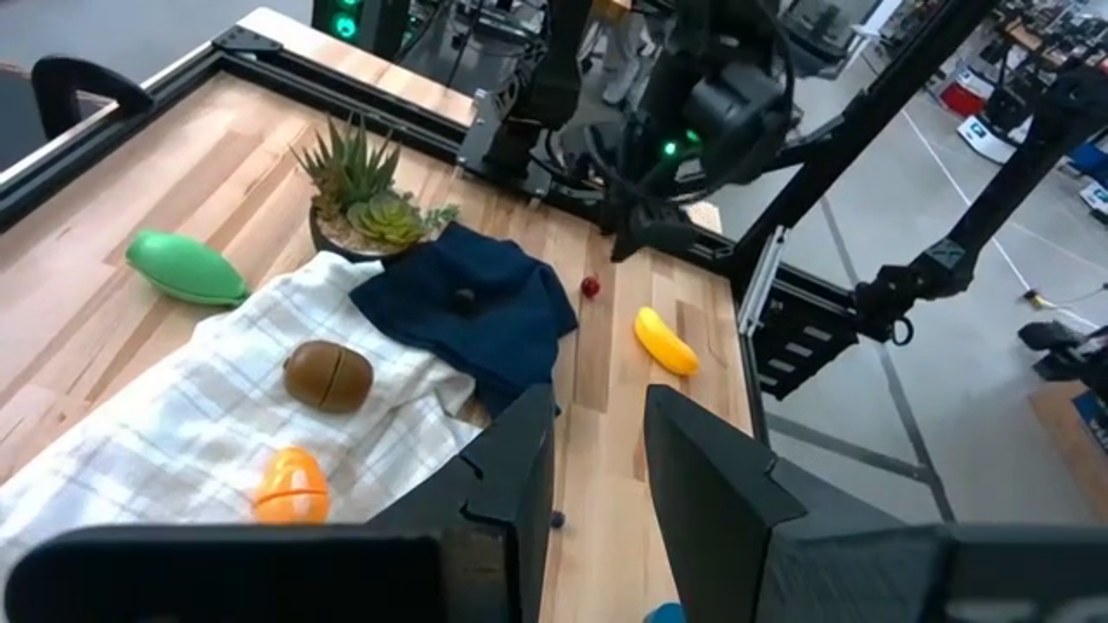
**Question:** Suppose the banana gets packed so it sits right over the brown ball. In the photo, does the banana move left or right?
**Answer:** left

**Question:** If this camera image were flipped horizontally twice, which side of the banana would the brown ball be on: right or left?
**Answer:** left

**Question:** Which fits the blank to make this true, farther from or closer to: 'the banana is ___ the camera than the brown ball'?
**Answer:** farther from

